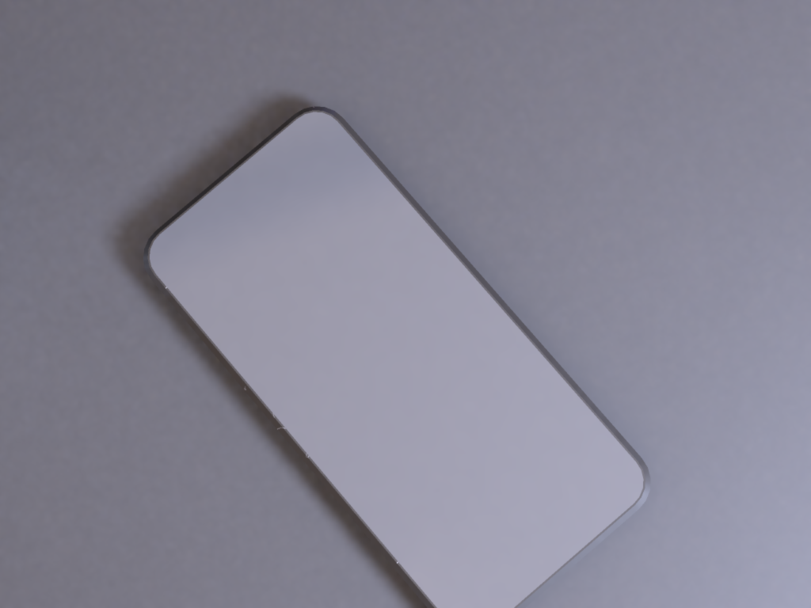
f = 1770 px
[request] Is the phone at pixel x=395, y=369 nearer than 40 inches to the camera or not? (Y/N)
[reply] Y
[request] The point at x=597, y=408 is how far from the camera? Write numbers in words.
[reply] eighteen inches
[request] Measure the point at x=383, y=514 to the point at x=311, y=317, straight line. Write numbers in words.
[reply] two inches
[request] I want to know how far the point at x=383, y=514 is from the camera. Write numbers in words.
[reply] eighteen inches
[request] What's the depth to the point at x=85, y=514? Write numbers in words.
[reply] nineteen inches
[request] i need the depth for the point at x=107, y=242
Write numbers in words.
[reply] nineteen inches
